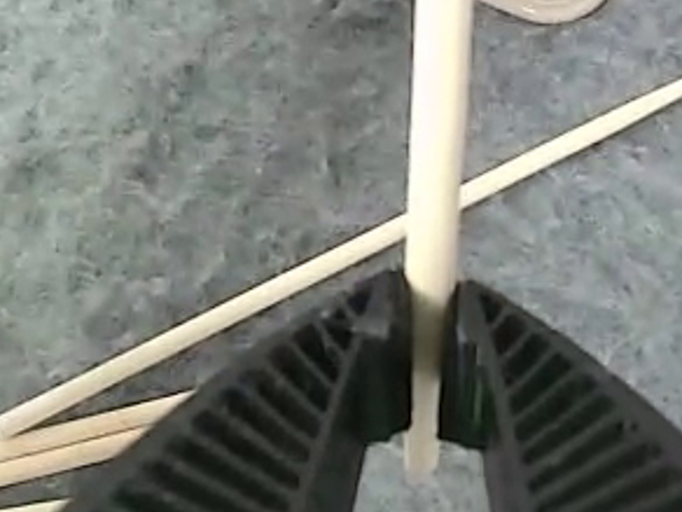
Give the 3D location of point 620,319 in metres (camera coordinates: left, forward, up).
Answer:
(-0.067, 0.254, -0.016)

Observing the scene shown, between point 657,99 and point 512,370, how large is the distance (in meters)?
0.170

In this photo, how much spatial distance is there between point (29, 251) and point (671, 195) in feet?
0.560

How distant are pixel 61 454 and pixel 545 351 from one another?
0.182 meters

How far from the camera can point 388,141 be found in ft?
0.926

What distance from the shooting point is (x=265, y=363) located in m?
0.116

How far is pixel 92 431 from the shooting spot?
0.273 metres

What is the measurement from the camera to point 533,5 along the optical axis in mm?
278

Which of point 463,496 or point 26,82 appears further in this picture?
point 26,82

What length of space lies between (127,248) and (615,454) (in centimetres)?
21.0

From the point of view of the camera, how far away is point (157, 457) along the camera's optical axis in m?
0.102

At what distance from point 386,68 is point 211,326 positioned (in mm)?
83

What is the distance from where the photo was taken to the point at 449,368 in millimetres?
128

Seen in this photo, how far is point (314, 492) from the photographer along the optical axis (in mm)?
102

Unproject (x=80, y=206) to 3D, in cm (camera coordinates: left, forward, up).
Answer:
(7.0, 29.9, 1.4)

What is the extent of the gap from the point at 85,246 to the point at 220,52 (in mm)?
65

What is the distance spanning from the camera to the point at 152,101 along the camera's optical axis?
304 mm

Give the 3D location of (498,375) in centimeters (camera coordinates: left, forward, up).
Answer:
(-1.7, 11.3, -1.3)

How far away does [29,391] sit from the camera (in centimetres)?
28.5
